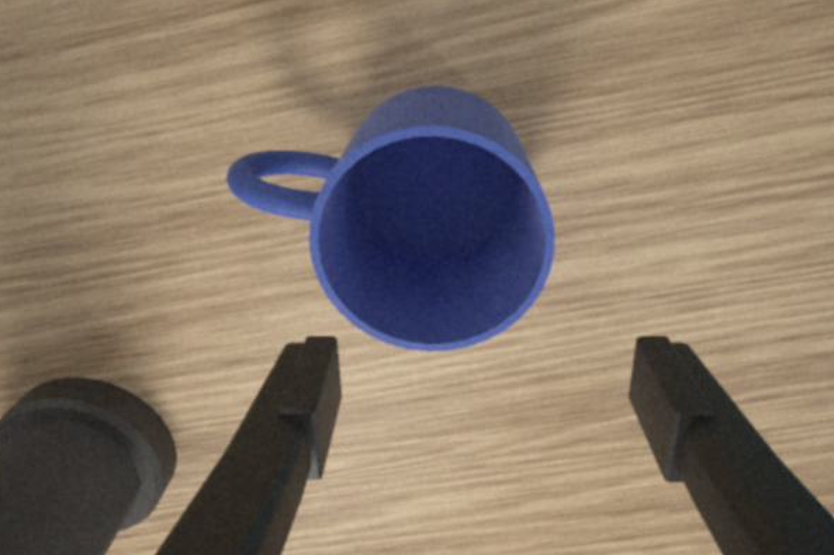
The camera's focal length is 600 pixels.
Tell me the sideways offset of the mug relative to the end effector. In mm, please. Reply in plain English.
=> Around 18 mm to the left.
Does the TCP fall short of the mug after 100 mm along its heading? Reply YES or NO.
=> YES
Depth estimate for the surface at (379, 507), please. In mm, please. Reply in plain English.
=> Looks like 334 mm.
